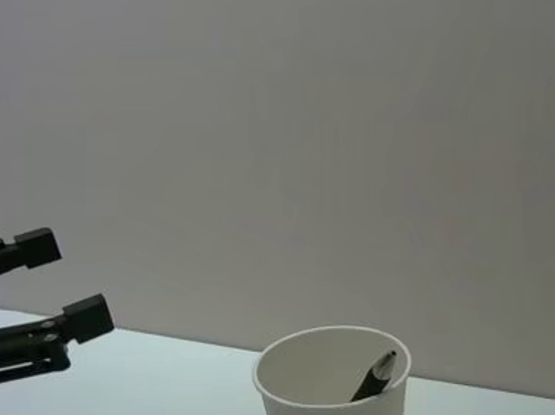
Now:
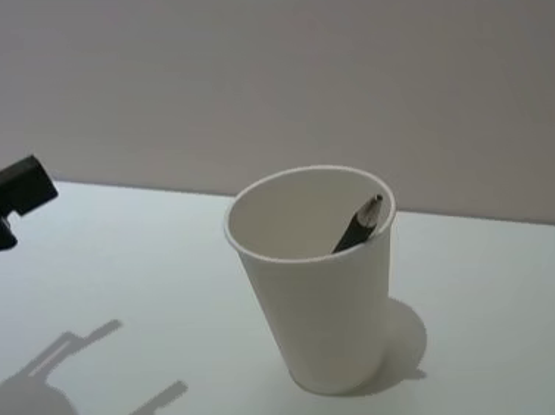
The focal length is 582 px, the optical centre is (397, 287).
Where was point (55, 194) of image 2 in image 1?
[111, 329]
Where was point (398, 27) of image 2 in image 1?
[428, 214]
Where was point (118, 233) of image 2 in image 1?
[156, 377]
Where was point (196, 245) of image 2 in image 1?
[226, 394]
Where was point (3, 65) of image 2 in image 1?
[89, 225]
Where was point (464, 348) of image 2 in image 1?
out of view
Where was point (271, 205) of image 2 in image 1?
[299, 356]
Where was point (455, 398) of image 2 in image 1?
out of view
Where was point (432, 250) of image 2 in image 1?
out of view
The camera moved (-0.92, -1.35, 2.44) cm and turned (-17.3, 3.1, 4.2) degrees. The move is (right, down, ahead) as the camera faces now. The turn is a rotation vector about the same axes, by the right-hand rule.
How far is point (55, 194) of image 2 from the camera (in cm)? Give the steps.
Match in image 1: (111, 329)
Lens distortion: small
Corrected for the turn = (111, 329) rotated by (17.3, -3.1, -4.2) degrees = (62, 173)
Shift in y = 173 - 194 = -21 px
Pixels from centre = 173 - 287 = -114 px
Depth = (focal length * move down - pixels from centre * move ahead) / shift = (582 * (-1.35) - (-114) * 2.44) / (-21) = (-785.7 - (-278.16)) / (-21) = -507.54 / (-21) = 24.2 cm
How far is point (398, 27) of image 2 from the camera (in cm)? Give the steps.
Match in image 1: (428, 214)
Lens distortion: small
Corrected for the turn = (428, 214) rotated by (17.3, -3.1, -4.2) degrees = (385, 22)
Shift in x = 385 - 398 = -13 px
Pixels from centre = 385 - 397 = -12 px
Depth = (focal length * move right - pixels from centre * move ahead) / shift = (582 * (-0.92) - (-12) * 2.44) / (-13) = (-535.44 - (-29.28)) / (-13) = -506.16 / (-13) = 38.9 cm
